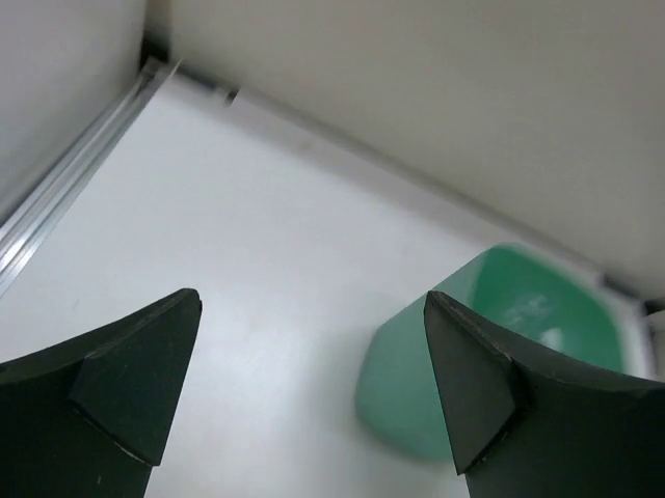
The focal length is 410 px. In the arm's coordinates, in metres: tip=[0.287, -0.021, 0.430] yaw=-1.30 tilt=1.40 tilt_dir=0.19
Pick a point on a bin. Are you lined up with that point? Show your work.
Bin: pixel (410, 384)
Where the gripper would land if lowered straight down: (184, 421)
Gap right in the picture ≈ 0.216 m
Gap up in the picture ≈ 0.031 m
Picture right, in the arm's axes = (cos(yaw), sin(yaw)) = (cos(-1.30), sin(-1.30)) = (0.267, -0.964)
Picture up, in the arm's axes = (-sin(yaw), cos(yaw)) = (0.964, 0.267)
Move = gap right × picture right + gap up × picture up = 0.216 × (0.267, -0.964) + 0.031 × (0.964, 0.267) = (0.088, -0.200) m
Target = tip + move = (0.287, -0.021) + (0.088, -0.200) = (0.375, -0.221) m
Distance to move = √(0.088² + (-0.200)²) = 0.219 m
Lined up (within 0.02 m)? 0.219 ≥ 0.02, so no
